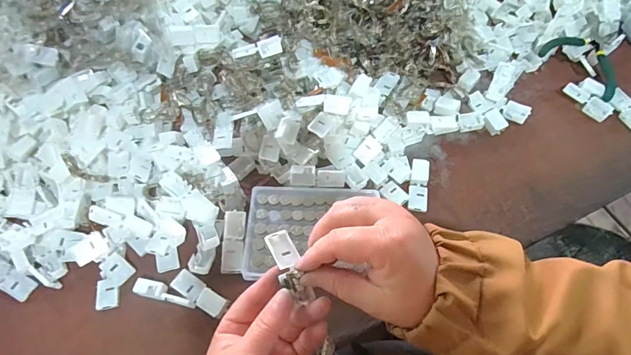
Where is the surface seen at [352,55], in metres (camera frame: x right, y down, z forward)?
(0.044, -0.144, 0.450)

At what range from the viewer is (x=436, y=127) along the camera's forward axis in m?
0.423

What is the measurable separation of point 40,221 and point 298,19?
0.358 m

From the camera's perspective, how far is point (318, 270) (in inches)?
10.37

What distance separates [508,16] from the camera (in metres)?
0.505

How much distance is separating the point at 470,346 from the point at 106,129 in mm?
387

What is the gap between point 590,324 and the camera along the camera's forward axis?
0.799ft

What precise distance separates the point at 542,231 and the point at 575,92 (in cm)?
19.0

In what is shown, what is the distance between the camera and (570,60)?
1.582 feet

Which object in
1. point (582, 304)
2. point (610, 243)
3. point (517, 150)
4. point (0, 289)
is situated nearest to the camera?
point (582, 304)

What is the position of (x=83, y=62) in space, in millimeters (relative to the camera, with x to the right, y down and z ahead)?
(-265, -131, 437)

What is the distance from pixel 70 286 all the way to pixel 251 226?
0.582 ft

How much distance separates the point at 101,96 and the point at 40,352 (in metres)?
0.261

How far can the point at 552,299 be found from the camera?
9.55 inches

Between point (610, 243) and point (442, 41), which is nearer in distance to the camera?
point (442, 41)

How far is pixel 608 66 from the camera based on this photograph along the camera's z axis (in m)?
0.460

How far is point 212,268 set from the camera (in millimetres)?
372

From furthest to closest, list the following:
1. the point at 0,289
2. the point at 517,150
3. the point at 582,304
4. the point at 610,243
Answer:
the point at 610,243, the point at 517,150, the point at 0,289, the point at 582,304

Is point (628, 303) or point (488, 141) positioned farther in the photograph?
point (488, 141)

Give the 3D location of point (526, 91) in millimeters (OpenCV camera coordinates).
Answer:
(257, -105, 466)

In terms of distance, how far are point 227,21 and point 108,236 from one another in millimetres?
301

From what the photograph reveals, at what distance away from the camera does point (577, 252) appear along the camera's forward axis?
950 millimetres
